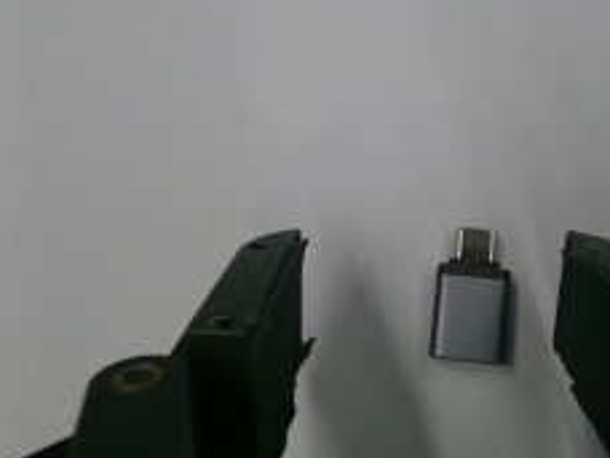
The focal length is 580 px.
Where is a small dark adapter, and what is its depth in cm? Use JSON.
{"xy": [472, 298], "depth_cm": 11.2}
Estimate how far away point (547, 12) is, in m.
0.134
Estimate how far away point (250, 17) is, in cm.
13.6
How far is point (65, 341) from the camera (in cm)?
11.9
